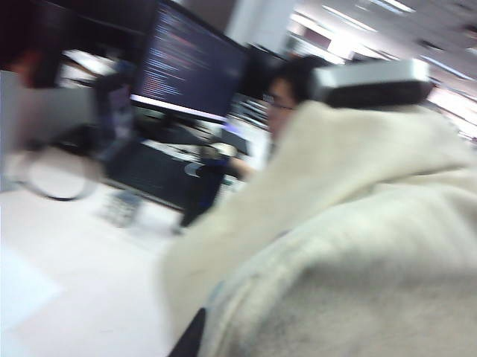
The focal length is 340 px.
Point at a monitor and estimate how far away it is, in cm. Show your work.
Location: (191, 68)
Endpoints: (177, 112), (205, 23)
Apparent size = √((205 - 177)² + (112 - 23)²) = 93 px
True size ≈ 36.9 cm
Depth = focal length × true size / apparent size = 340 × 36.9 / 93 = 134.9 cm
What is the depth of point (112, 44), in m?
1.315
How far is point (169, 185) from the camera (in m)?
1.040
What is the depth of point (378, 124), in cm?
19.5
